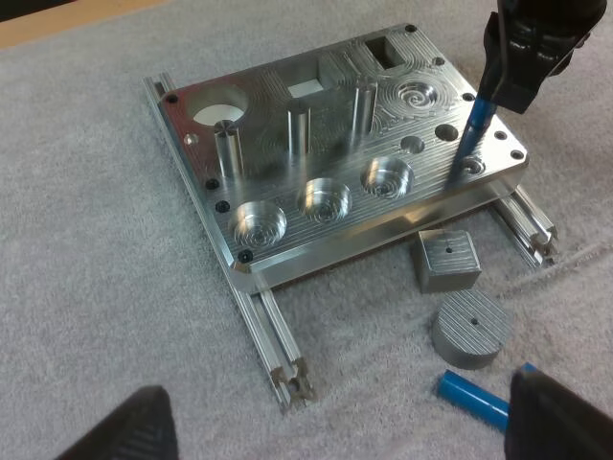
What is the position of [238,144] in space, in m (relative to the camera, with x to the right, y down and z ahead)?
(-0.054, -0.065, 0.391)

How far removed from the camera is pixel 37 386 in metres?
0.386

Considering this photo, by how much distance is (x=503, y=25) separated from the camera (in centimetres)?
32.0

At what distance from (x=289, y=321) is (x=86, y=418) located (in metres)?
0.145

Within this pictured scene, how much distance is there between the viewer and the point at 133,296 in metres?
0.421

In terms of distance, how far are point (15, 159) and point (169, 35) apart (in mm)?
190

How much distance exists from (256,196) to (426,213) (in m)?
0.121

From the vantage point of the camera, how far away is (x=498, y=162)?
0.427 meters

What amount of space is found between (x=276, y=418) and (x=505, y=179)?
23.6 centimetres

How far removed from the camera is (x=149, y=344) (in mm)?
402

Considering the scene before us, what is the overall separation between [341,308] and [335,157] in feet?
0.360

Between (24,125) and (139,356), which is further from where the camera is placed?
(24,125)

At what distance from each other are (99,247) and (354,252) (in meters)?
0.194

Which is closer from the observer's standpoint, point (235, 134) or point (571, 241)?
point (235, 134)

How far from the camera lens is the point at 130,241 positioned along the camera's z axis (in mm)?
446

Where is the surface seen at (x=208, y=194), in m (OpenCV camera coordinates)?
(-0.077, -0.033, 0.406)

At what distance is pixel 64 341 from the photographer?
1.321 feet

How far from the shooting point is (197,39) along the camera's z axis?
57.2cm

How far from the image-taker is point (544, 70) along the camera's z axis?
0.317m

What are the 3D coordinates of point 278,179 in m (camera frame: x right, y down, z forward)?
(-0.029, -0.043, 0.413)

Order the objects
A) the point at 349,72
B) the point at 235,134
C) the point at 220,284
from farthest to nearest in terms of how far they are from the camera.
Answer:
the point at 349,72
the point at 220,284
the point at 235,134

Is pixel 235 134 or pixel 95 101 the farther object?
pixel 95 101

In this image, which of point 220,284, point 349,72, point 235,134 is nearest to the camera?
point 235,134
